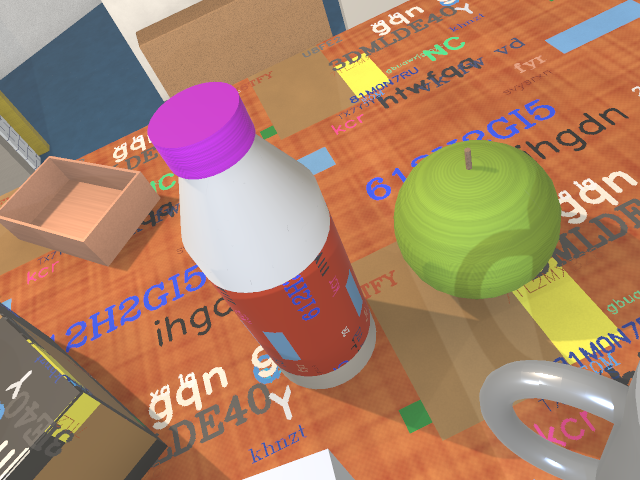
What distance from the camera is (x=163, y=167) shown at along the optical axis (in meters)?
0.397

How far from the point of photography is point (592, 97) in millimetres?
318

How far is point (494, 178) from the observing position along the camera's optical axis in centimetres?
21.4

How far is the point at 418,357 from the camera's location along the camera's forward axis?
0.813 feet

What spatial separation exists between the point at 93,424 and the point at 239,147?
135 mm

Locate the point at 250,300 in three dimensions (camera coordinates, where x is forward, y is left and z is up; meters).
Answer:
(0.191, 0.025, -0.022)

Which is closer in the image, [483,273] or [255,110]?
[483,273]

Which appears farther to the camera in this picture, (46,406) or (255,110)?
(255,110)

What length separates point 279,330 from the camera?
208mm

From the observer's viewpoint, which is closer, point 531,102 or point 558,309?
point 558,309

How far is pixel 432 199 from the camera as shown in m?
0.220

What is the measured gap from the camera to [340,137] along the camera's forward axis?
0.361 m

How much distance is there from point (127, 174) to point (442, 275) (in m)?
0.238

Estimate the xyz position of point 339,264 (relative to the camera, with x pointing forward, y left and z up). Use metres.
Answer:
(0.206, -0.008, -0.010)

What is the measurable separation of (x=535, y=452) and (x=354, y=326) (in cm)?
8.5

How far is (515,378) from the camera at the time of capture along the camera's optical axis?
14.0 centimetres

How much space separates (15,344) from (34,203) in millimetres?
198

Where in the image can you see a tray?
(78, 208)
